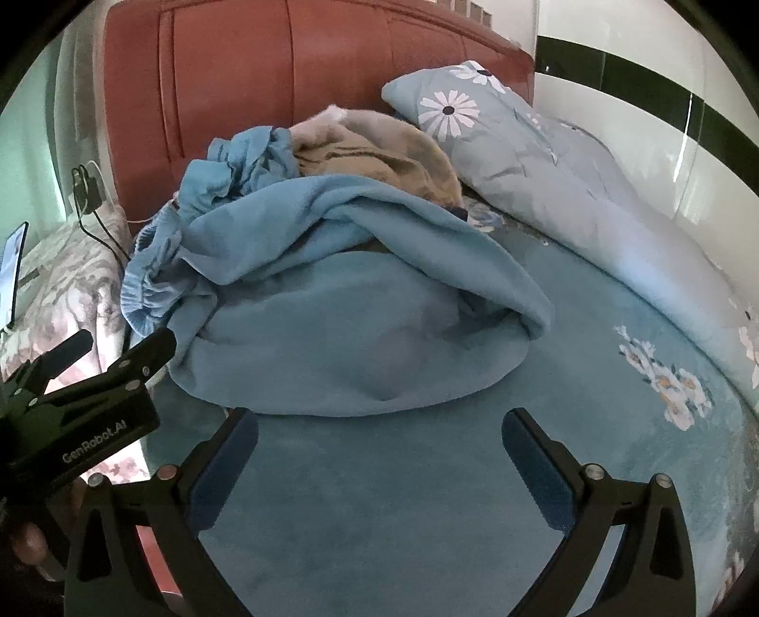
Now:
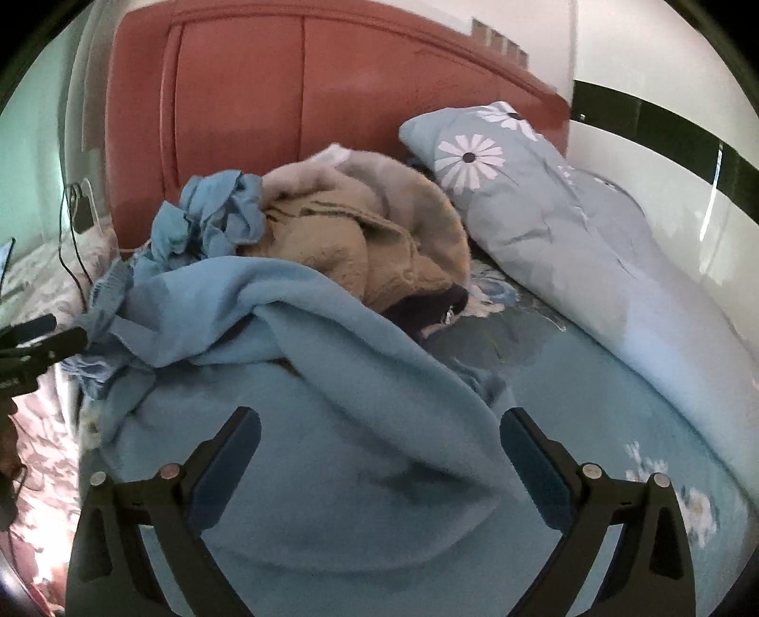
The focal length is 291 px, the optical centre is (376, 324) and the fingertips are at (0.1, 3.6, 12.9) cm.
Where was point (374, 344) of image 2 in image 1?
[432, 218]
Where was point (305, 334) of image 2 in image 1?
[381, 217]
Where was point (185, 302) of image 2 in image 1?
[252, 221]
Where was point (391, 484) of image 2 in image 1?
[447, 336]
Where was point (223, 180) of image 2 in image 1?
[258, 133]
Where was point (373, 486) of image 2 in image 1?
[433, 339]
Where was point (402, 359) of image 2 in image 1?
[452, 227]
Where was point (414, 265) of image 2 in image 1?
[430, 185]
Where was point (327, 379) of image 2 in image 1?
[403, 244]
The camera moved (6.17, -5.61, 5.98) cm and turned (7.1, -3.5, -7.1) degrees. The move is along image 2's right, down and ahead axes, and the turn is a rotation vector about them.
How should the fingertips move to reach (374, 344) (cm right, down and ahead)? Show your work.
In image 1: (432, 218)
Lens distortion: small
With the camera's turn undone = (432, 218) rotated by (-7.1, 3.5, 7.1) degrees = (459, 265)
Shift in x = 459 − 374 = 85 px
Pixels from centre = 459 − 376 = 83 px
Depth = (focal length × move right − pixels from centre × move ahead) / shift = (291 × 6.17 − 83 × 5.98) / 85 = (1795.47 − 496.34) / 85 = 1299.13 / 85 = 15.3 cm
Right of the camera = (x − centre x) × depth / focal length = (374 − 376) × 15.3 / 291 = -0.1 cm
Down from the camera = (y − centre y) × depth / focal length = (344 − 324) × 15.3 / 291 = 1.1 cm
From the fingertips = (right, down, depth) − fingertips = (-0.1, 1.1, 15.3) − (0.1, 3.6, 12.9) = (-0.2, -2.5, 2.4) cm
Would closing now pinch that exact spot? no
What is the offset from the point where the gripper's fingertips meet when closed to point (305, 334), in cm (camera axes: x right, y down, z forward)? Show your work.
In image 1: (381, 217)
Lens distortion: small
With the camera's turn undone = (381, 217) rotated by (-7.1, 3.5, 7.1) degrees = (409, 258)
Shift in x = 409 − 305 = 104 px
Pixels from centre = 409 − 376 = 33 px
Depth = (focal length × move right − pixels from centre × move ahead) / shift = (291 × 6.17 − 33 × 5.98) / 104 = (1795.47 − 197.34) / 104 = 1598.13 / 104 = 15.4 cm
Right of the camera = (x − centre x) × depth / focal length = (305 − 376) × 15.4 / 291 = -3.8 cm
Down from the camera = (y − centre y) × depth / focal length = (334 − 324) × 15.4 / 291 = 0.5 cm
From the fingertips = (right, down, depth) − fingertips = (-3.8, 0.5, 15.4) − (0.1, 3.6, 12.9) = (-3.9, -3.1, 2.5) cm
Would closing now pinch that exact spot? no
